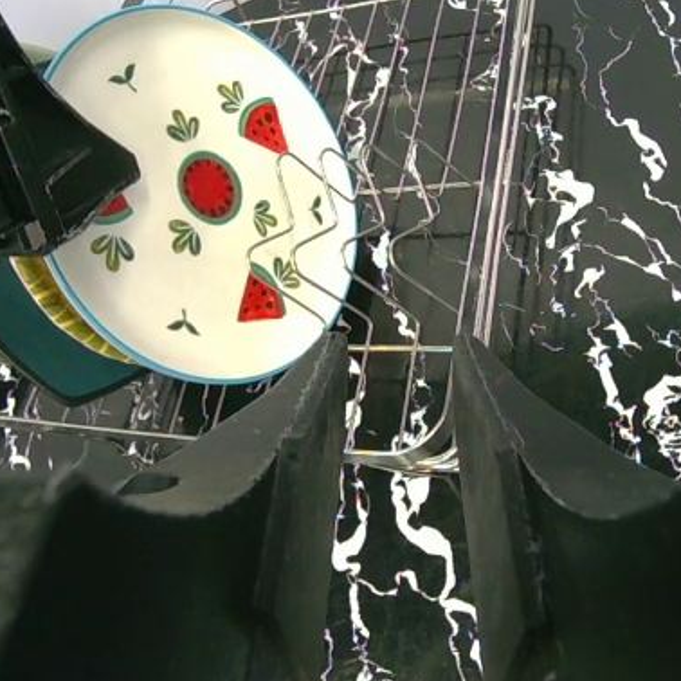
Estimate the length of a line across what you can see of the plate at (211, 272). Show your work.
Real size ≈ 20.1 cm
Opposite edges: (201, 11), (201, 381)
Size in pixels = 381 - 11 = 370 px
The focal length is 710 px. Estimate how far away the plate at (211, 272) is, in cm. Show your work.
Depth = focal length × real size / size in pixels = 710 × 20.1 / 370 = 38.6 cm
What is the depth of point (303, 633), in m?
0.091
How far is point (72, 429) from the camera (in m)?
0.465
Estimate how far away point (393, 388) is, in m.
0.411
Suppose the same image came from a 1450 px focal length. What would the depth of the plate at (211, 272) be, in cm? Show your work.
Depth = focal length × real size / size in pixels = 1450 × 20.1 / 370 = 78.8 cm
